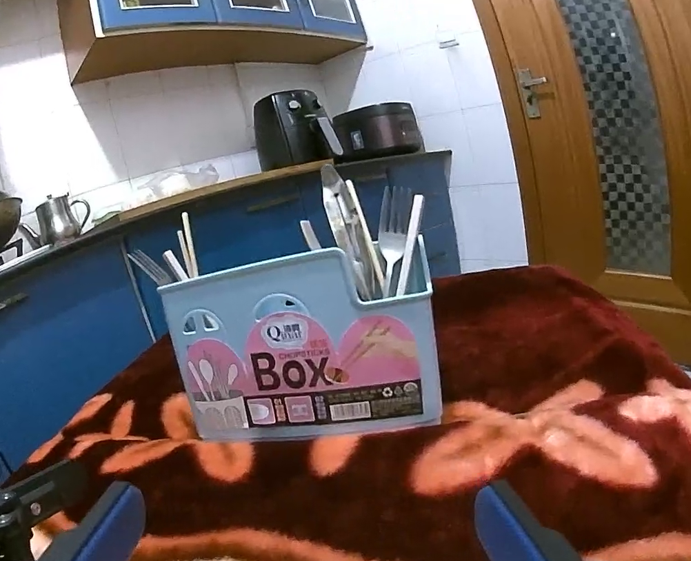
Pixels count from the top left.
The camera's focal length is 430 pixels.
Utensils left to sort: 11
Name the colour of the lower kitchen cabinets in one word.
Blue
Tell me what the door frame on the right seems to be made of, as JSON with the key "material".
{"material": "wood"}
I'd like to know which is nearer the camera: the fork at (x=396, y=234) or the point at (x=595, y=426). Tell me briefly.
The point at (x=595, y=426).
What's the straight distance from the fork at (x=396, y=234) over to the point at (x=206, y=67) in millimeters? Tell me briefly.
The distance is about 1429 millimeters.
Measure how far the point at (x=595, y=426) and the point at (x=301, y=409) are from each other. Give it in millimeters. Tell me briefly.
Best guess: 190 millimeters.
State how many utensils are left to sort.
11 utensils left
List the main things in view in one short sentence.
I can see a cutlery holder with utensils on a patterned blanket, kitchen cabinets, a kettle, two black appliances and a door.
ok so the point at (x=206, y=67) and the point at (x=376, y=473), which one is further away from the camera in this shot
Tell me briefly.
The point at (x=206, y=67) lies farther out.
